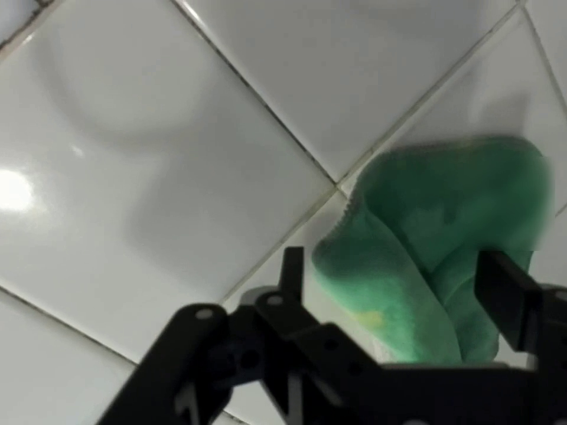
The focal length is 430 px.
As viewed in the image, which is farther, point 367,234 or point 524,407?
point 367,234

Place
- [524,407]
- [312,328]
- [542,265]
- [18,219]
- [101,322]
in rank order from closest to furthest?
1. [524,407]
2. [312,328]
3. [18,219]
4. [101,322]
5. [542,265]

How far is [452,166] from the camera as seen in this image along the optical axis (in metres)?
0.175

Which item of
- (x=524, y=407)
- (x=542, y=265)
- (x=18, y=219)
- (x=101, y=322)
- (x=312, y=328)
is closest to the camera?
(x=524, y=407)

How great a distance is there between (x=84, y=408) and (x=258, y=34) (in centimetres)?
16.3

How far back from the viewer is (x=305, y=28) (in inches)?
6.18

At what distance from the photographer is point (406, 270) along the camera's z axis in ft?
0.529

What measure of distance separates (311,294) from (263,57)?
105mm

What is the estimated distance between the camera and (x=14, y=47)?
13.5 centimetres

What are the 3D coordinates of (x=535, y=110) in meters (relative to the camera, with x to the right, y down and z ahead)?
(0.122, -0.050, 0.202)

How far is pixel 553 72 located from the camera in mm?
198

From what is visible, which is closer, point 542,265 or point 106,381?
point 106,381

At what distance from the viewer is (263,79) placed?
0.522 ft

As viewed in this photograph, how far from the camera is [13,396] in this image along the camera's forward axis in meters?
0.172

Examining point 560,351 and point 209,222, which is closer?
point 560,351

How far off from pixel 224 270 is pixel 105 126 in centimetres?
7.1

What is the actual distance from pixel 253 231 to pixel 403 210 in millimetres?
61

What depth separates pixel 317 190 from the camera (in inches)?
7.13

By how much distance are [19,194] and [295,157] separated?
0.314 ft

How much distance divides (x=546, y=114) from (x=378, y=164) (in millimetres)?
97

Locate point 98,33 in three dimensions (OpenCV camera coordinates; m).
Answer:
(-0.057, -0.056, 0.140)

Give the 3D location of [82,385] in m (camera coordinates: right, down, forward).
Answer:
(-0.080, 0.069, 0.179)

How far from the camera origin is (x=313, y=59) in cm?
16.2
